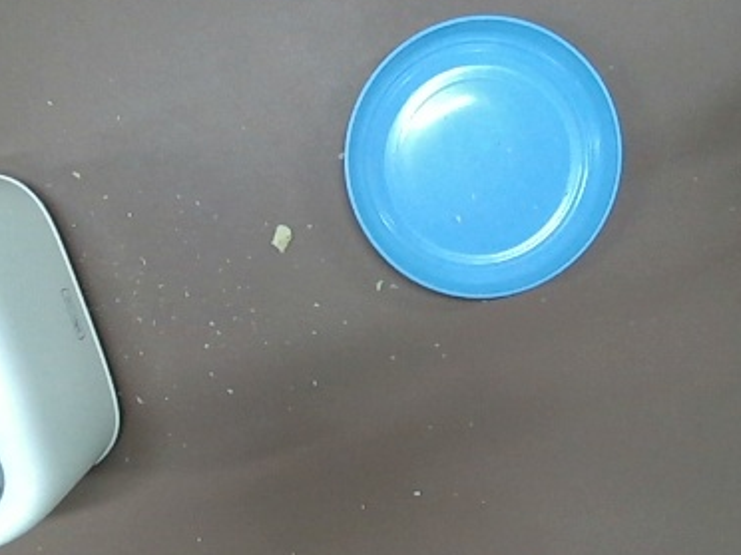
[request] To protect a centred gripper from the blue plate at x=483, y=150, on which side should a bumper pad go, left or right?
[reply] right
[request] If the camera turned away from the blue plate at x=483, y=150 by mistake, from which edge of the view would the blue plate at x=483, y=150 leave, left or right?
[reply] right
